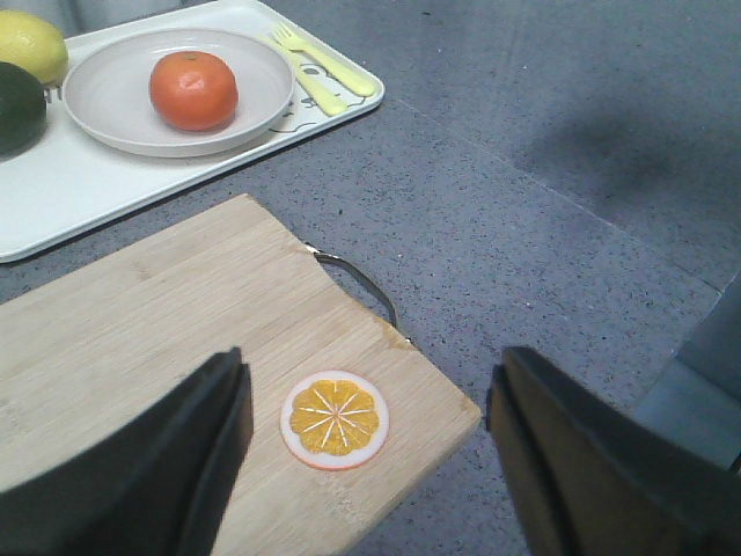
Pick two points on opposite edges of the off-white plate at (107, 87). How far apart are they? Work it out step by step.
Physical span ~ 19.4 cm
Opposite edges: (63, 92), (292, 92)
Apparent span = 292 - 63 = 229 px
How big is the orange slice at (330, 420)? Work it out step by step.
Physical span ~ 5.8 cm
Opposite edges: (280, 420), (388, 420)
Apparent span = 388 - 280 = 108 px
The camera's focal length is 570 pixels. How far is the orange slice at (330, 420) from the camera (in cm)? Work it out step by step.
Depth = focal length * physical span / apparent span = 570 * 5.8 / 108 = 30.6 cm
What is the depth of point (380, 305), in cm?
38.5
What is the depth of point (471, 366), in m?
0.359
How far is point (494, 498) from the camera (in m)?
0.303
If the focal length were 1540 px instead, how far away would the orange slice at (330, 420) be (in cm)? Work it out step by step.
Depth = focal length * physical span / apparent span = 1540 * 5.8 / 108 = 82.7 cm
